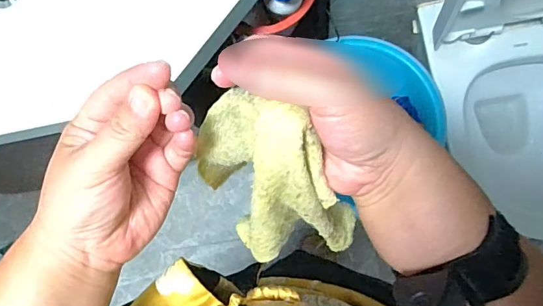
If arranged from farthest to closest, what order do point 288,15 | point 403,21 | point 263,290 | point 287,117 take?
point 403,21 > point 288,15 > point 263,290 > point 287,117

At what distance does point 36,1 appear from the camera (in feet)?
2.54

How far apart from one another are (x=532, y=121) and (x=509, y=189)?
16.8cm

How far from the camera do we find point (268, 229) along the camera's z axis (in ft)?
1.07

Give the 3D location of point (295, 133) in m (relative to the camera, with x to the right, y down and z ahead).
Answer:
(0.013, -0.011, 0.245)

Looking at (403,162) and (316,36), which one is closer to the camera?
(403,162)

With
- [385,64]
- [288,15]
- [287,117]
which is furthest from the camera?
[385,64]

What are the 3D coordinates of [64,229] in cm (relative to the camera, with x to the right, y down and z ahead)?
(-11.6, 4.3, 24.8)

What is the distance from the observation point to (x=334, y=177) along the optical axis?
0.27 m

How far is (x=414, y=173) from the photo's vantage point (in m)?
0.26

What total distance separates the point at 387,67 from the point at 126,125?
0.76m

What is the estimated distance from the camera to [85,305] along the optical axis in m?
0.26

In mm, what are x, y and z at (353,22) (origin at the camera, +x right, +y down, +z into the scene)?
(180, -285, 970)

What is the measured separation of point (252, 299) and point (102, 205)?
14.3 cm

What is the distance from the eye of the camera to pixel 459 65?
93.1cm

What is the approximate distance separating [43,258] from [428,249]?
22.3cm

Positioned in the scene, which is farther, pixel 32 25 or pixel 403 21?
pixel 403 21

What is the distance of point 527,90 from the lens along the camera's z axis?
1.04 meters

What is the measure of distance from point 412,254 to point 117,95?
0.20 meters

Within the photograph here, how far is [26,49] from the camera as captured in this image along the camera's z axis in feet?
2.64

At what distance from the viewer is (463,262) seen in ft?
0.86

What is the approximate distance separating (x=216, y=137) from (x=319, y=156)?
0.07 m
